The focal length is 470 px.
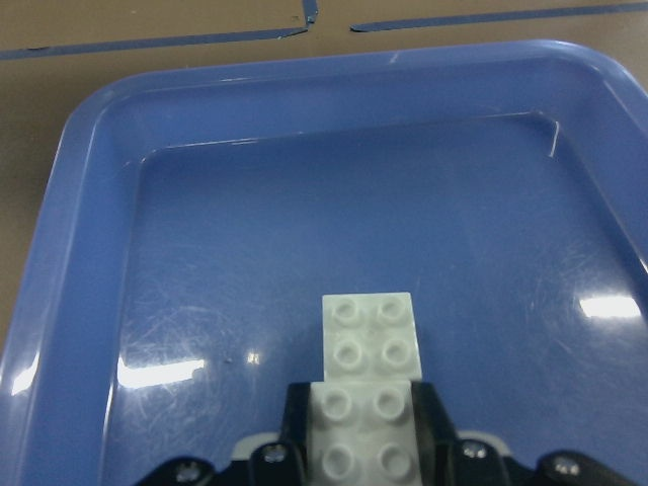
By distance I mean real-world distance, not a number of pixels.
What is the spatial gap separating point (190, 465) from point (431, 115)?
205 millimetres

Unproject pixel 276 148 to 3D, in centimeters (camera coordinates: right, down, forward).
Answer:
(-2.7, -4.7, 24.2)

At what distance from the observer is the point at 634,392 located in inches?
6.60

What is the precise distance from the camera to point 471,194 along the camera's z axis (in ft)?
0.728

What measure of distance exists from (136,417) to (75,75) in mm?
218

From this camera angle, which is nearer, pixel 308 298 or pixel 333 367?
pixel 333 367

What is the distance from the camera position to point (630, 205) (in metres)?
0.206

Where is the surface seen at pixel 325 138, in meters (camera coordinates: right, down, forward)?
(-0.002, -0.053, 0.245)

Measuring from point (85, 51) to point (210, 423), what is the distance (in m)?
0.256

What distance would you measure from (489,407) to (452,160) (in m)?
0.121

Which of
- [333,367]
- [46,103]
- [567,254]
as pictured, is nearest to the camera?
[333,367]

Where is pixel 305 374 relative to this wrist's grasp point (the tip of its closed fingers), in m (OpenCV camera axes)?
(-0.020, -0.010, 0.014)

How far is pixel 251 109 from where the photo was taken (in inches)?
9.27

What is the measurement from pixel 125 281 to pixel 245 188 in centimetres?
6.9

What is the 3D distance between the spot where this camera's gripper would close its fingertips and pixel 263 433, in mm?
34

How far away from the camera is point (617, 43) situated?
0.967 ft

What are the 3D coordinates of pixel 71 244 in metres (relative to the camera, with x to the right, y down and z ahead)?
(-0.099, 0.002, 0.179)

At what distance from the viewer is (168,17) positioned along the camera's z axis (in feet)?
1.049

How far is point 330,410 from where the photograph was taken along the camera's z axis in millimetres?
142

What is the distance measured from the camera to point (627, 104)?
21.1cm

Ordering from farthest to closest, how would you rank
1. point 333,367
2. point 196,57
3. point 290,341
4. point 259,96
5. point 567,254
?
point 196,57 → point 259,96 → point 567,254 → point 290,341 → point 333,367

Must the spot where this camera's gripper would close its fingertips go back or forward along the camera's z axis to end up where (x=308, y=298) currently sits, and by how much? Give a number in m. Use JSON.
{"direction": "forward", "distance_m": 0.032}

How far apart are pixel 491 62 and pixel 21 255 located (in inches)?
9.42

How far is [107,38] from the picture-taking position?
0.306m

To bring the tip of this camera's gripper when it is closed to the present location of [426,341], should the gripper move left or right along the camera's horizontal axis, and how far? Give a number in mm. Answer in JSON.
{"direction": "right", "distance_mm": 26}

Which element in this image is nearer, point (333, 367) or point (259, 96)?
point (333, 367)

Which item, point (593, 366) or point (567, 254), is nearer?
point (593, 366)
